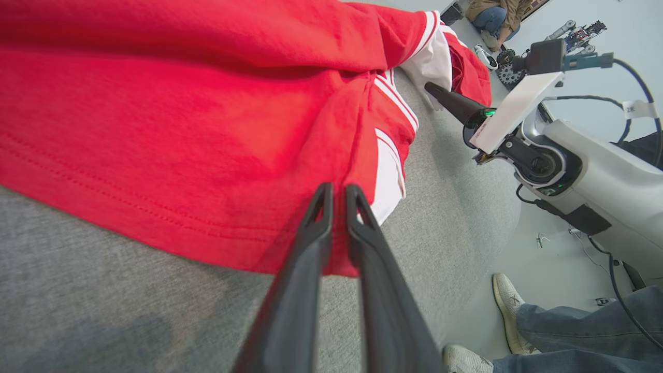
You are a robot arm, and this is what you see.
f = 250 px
**Question:** Does the surface at (x=225, y=243) appear closer to the camera than the surface at (x=567, y=266) in this picture?
**Answer:** Yep.

**Question:** Depth estimate for the garment at (x=181, y=130), please. Measure in cm. Leave out the unit.
**Answer:** 12.4

**Question:** I need to know: is the surface at (x=257, y=163) over 5.8 cm from the camera?
**Answer:** Yep.

**Question:** How far away does the surface at (x=165, y=237) sit from the point where this was shot, in cm? Leave out the unit.
**Answer:** 10.8

**Question:** what depth is the surface at (x=336, y=117) at
Measure in cm. Leave out the unit.
**Answer:** 14.9

**Question:** Between the garment at (x=181, y=130) and the surface at (x=165, y=237), what's the distance, in cm? Leave out the unit.
**Answer:** 5.2

**Question:** Say whether the surface at (x=409, y=48) sits closer to the lens than the surface at (x=209, y=25) does.
**Answer:** Nope.

